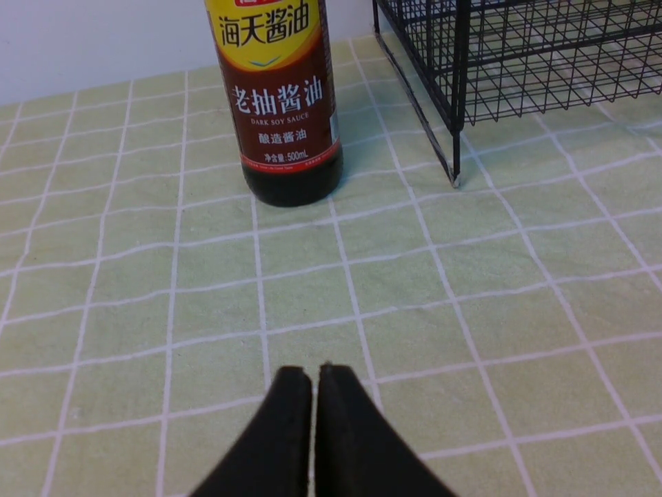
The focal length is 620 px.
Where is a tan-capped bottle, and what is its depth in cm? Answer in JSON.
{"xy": [271, 32], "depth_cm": 29.1}
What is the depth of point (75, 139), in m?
0.474
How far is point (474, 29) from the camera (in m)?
0.513
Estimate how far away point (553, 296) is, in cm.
29.8
